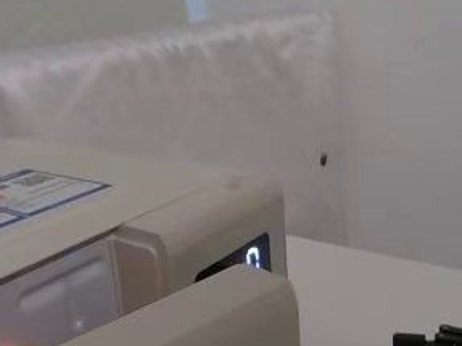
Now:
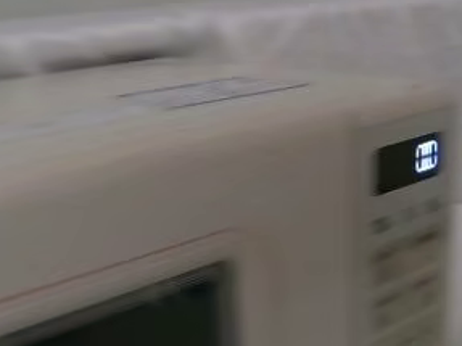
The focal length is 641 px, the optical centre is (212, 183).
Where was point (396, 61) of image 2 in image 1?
[206, 101]
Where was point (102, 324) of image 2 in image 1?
out of view
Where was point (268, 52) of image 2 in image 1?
[65, 107]
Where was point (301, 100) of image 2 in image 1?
[100, 221]
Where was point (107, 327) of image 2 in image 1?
out of view
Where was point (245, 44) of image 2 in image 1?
[38, 101]
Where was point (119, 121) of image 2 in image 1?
out of view
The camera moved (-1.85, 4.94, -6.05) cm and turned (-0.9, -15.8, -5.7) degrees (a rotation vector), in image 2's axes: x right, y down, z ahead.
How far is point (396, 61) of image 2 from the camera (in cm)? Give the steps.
Match in image 1: (206, 101)
Lens distortion: small
Without the rotation = (206, 101) rotated by (0.9, 15.8, 5.7) degrees = (396, 96)
Disparity in y = 96 − 61 = 35 px
Pixels from centre = 96 − 183 = -87 px
Depth = (focal length × move down − pixels from centre × move ahead) / disparity = (641 × 4.94 − (-87) × (-6.05)) / 35 = (3166.54 − 526.35) / 35 = 2640.19 / 35 = 75.4 cm
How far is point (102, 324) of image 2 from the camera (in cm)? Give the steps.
Match in image 1: out of view, so can't triangulate
Depth ≈ 23.7 cm
